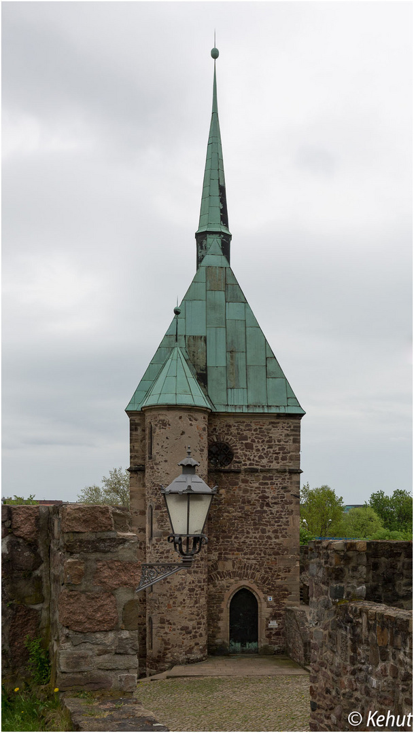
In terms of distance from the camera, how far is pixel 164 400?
19.6 m

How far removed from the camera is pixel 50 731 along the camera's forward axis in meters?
3.90

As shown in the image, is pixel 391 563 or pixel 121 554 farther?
pixel 391 563

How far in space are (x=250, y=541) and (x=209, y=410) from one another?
13.6 ft

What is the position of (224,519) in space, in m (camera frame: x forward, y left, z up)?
(20.75, -0.53, -4.57)

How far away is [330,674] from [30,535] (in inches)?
177

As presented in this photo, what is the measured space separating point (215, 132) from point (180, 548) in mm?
22821

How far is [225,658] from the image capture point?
64.5ft

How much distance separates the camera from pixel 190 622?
1884 centimetres

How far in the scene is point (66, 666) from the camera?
168 inches

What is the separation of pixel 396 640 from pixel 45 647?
3.05m

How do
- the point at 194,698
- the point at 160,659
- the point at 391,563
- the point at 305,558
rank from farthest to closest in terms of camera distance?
1. the point at 305,558
2. the point at 160,659
3. the point at 194,698
4. the point at 391,563

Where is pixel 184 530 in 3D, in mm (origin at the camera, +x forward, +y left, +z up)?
(6453, 208, -1522)

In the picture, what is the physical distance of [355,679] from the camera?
7.00m

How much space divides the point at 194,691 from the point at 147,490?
231 inches

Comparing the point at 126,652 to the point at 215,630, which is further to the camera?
the point at 215,630

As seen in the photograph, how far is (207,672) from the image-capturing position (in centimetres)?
1748

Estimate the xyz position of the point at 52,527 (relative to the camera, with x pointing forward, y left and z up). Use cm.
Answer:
(482, 107, -112)

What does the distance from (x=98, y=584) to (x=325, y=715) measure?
15.8 feet

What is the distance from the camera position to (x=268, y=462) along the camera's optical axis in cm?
2116

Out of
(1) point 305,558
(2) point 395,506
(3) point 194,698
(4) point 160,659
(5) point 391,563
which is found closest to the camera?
(5) point 391,563

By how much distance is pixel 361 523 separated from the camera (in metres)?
61.6

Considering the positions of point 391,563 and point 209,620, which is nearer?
point 391,563
